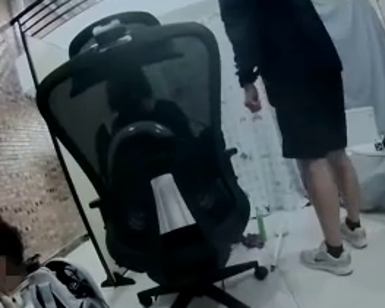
Distance of the spot at (6, 62) from camera < 100cm?

no

For this image, is the camera closer to the spot at (91, 255) or not, when compared with the spot at (63, 301)?

no

Which is closest to the camera between the spot at (119, 223) and the spot at (104, 257)?

Looks like the spot at (119, 223).

What's the camera's distance to the spot at (284, 254)?

Depth: 111.4cm.

What's the depth to the spot at (242, 203)?

Estimated at 67.1cm.

how far apart the spot at (91, 255) and the spot at (6, 62)

Approximately 283.4cm.

Calculate the distance from the spot at (104, 257) to the spot at (242, 203).

Roughly 99.1cm in a straight line.

need distance the spot at (63, 301) to the spot at (284, 254)

Close to 118.3cm.

